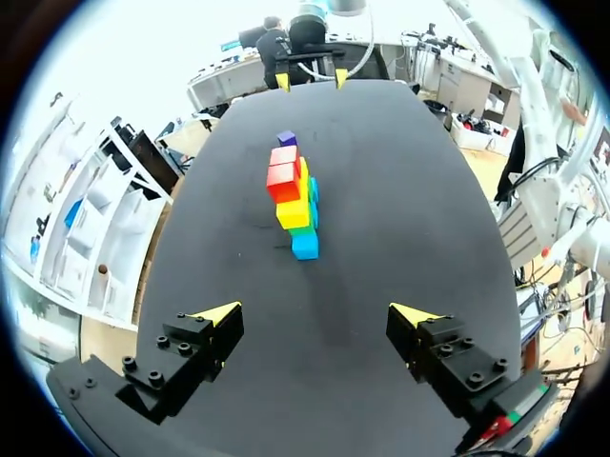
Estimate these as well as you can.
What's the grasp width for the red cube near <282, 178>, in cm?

3.2 centimetres

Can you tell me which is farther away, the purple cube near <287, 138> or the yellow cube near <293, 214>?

The purple cube

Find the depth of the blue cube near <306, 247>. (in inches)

10.0 inches

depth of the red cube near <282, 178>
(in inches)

7.7 inches

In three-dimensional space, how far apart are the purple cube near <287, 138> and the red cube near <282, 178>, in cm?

23.3 centimetres

